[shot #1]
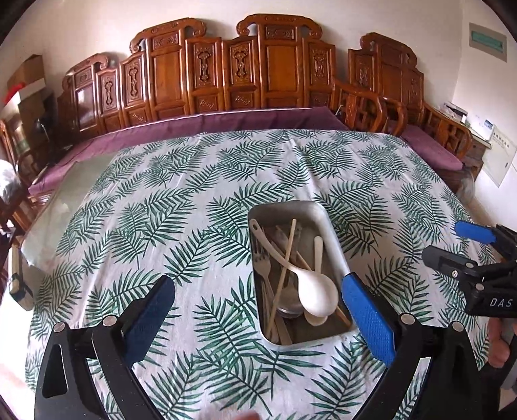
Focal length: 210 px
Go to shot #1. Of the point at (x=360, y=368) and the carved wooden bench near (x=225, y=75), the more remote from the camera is the carved wooden bench near (x=225, y=75).
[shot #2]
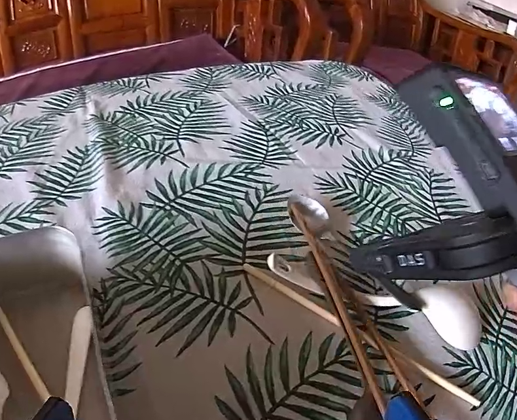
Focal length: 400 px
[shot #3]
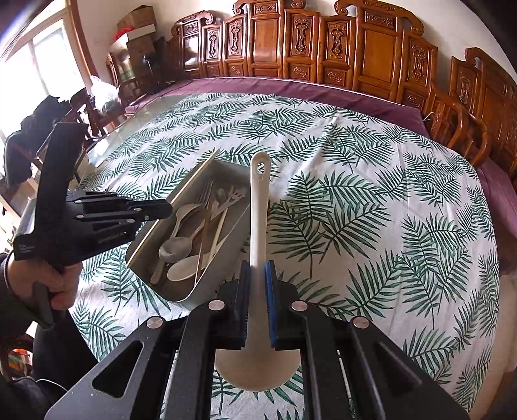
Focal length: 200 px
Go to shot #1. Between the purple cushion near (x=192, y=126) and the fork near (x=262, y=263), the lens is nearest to the fork.
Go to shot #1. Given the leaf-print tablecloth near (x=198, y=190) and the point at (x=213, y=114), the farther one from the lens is the point at (x=213, y=114).
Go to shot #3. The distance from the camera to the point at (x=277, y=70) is 103 cm.
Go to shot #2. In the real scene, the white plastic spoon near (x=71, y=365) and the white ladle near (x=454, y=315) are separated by 25 cm, point to point.
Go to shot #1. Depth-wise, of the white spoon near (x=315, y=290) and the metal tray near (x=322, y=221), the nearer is the white spoon.
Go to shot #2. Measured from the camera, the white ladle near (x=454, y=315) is 25 cm away.
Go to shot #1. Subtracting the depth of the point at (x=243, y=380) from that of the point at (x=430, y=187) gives 27 cm.
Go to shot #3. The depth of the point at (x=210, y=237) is 28 cm.
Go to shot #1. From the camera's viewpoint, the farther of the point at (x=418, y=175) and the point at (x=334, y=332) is the point at (x=418, y=175).
